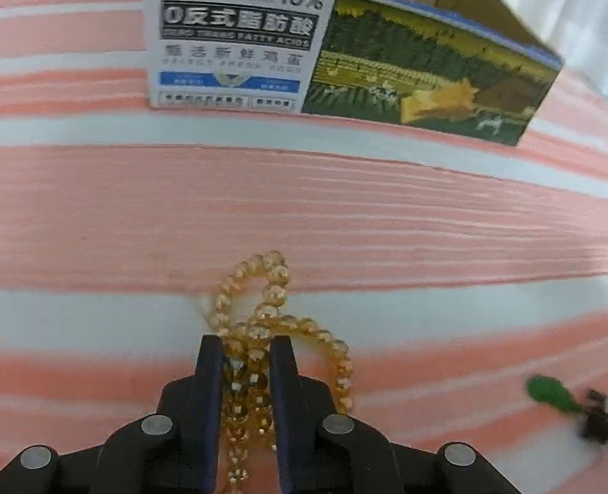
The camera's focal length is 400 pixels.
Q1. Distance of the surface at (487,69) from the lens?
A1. Approx. 21.3 cm

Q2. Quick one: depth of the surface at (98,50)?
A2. Approx. 22.5 cm

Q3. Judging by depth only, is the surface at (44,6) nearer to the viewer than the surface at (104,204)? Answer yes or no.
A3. No

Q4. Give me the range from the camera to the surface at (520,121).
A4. Approx. 25.7 cm

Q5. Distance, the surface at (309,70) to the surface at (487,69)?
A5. Approx. 11.5 cm

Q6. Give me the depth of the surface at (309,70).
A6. Approx. 19.9 cm

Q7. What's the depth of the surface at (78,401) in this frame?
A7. Approx. 10.6 cm

